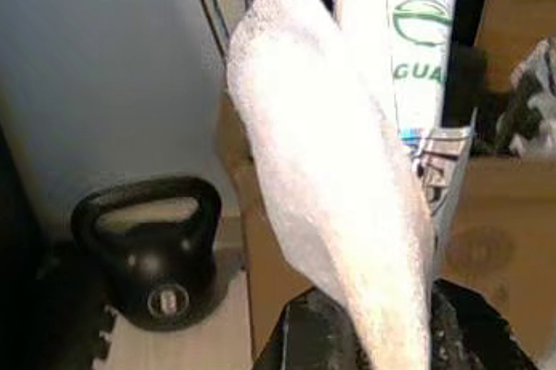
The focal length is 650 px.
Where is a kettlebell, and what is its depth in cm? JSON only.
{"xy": [156, 260], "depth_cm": 90.8}
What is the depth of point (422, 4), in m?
0.100
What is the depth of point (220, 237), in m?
1.066
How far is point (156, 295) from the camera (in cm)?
91.4
